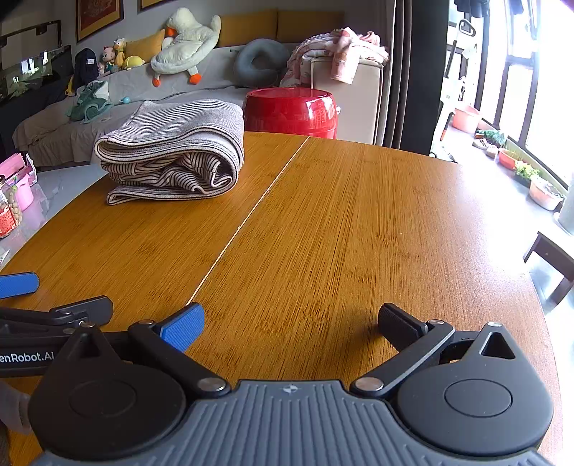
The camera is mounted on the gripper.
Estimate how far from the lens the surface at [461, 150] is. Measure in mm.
About 2055 millimetres.
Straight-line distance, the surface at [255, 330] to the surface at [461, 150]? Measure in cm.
268.9 centimetres
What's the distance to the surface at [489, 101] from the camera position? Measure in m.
2.482 metres from the camera.
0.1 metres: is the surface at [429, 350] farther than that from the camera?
no
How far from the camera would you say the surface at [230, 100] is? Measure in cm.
Close to 102.8 centimetres.
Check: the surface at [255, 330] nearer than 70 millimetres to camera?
no
